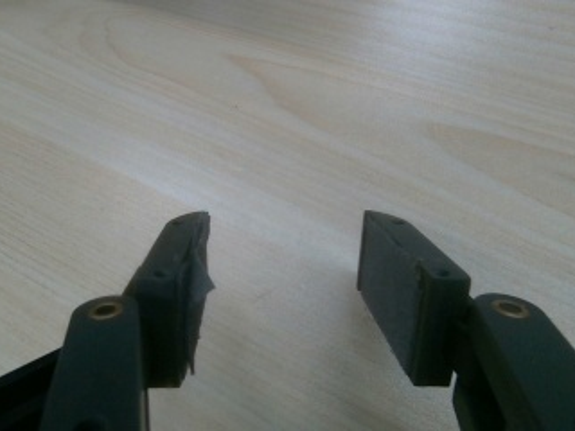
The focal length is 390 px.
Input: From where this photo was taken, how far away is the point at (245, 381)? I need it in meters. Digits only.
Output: 0.116
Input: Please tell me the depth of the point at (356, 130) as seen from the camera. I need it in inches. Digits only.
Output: 6.0
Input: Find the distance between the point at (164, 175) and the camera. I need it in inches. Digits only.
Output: 5.8
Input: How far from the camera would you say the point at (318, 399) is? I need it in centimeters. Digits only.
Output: 11.4
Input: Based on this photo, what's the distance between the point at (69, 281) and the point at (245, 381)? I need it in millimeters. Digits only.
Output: 71
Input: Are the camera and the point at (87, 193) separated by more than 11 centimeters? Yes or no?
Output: yes
